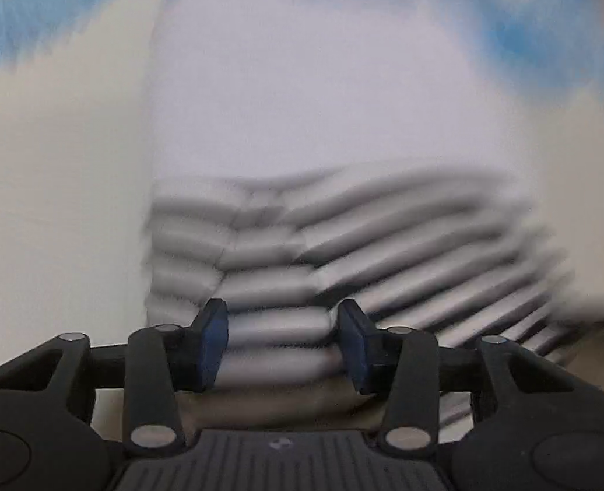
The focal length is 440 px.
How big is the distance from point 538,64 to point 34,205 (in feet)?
1.738

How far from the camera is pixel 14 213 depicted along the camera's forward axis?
0.651 feet

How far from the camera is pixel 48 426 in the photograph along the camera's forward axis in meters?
0.057

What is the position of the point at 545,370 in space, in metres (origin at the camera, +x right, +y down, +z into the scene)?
(0.053, 0.028, 0.081)

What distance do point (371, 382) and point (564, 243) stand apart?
310 millimetres

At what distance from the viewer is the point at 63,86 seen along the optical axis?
0.234 metres

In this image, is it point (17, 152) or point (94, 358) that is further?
point (17, 152)

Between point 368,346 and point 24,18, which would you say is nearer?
point 368,346

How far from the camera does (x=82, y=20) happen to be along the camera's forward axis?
0.840ft

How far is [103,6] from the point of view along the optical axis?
10.49 inches

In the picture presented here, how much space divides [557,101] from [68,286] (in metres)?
0.503

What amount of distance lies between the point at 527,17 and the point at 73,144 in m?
0.574

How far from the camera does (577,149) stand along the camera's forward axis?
39.3 centimetres

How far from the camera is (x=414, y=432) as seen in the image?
0.210ft

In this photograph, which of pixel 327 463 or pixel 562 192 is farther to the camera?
pixel 562 192

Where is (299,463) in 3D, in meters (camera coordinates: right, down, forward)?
(0.000, 0.032, 0.058)

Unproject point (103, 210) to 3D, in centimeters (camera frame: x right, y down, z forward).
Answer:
(-10.7, -1.7, 21.6)

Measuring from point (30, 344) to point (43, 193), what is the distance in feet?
0.274

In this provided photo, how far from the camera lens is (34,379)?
79 millimetres

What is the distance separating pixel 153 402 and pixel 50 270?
16.3 cm

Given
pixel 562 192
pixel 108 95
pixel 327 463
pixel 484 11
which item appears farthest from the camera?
pixel 484 11

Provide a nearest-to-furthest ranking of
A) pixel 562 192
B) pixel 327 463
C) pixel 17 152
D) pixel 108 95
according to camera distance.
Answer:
pixel 327 463
pixel 17 152
pixel 108 95
pixel 562 192

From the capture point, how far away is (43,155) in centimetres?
21.5
